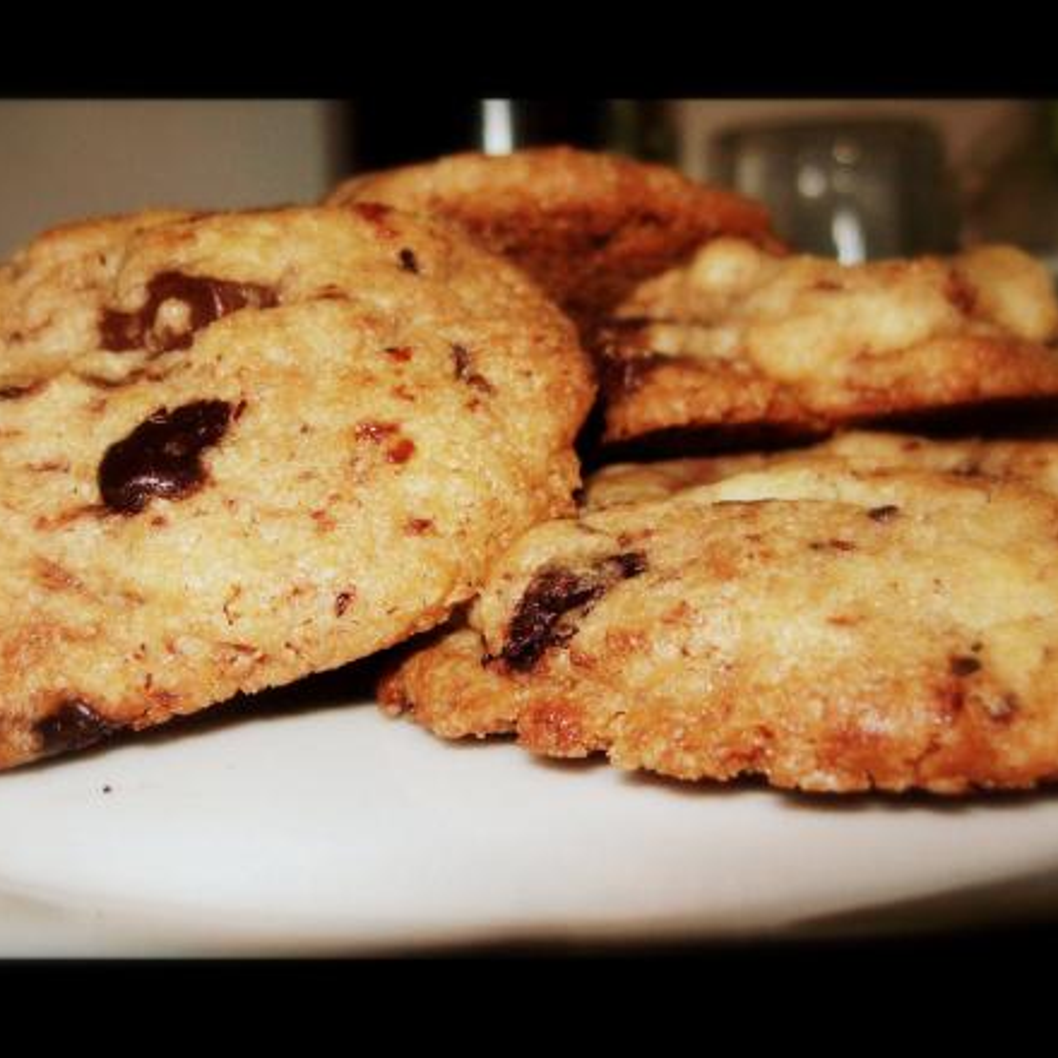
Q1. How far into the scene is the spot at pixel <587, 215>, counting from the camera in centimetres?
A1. Its depth is about 19.8 cm.

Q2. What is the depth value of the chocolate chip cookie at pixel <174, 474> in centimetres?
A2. 16.1 cm.

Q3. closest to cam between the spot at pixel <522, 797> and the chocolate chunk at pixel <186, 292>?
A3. Going with the spot at pixel <522, 797>.

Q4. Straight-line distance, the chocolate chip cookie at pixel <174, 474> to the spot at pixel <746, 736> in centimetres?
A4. About 5.6 cm.

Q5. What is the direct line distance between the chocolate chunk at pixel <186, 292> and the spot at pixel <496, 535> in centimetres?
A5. I'd say 4.0 cm.

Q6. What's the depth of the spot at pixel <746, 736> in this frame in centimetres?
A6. Somewhere near 14.3 cm.

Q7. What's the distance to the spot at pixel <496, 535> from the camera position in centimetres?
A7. The camera is 16.1 cm from the spot at pixel <496, 535>.

